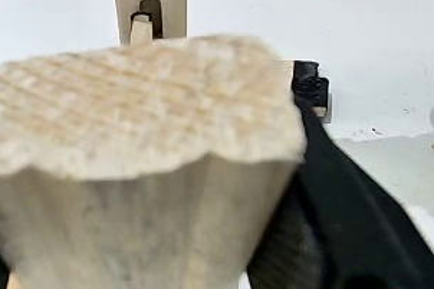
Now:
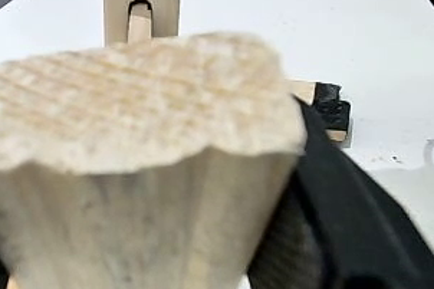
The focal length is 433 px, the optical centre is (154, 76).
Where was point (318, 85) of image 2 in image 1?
[297, 63]
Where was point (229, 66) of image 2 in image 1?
moved
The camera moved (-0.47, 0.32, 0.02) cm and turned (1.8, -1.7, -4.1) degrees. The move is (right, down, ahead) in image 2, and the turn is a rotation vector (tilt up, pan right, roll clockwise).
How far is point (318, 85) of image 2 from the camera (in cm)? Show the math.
In image 1: (297, 63)
Lens distortion: small
Corrected for the turn = (297, 63) rotated by (-1.8, 1.7, 4.1) degrees = (311, 87)
Shift in x = 311 - 318 = -7 px, too small to triangulate
Estimated depth: about 36.4 cm
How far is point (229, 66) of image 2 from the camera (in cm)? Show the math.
In image 1: it moved, so can't triangulate
Estimated depth: about 6.8 cm
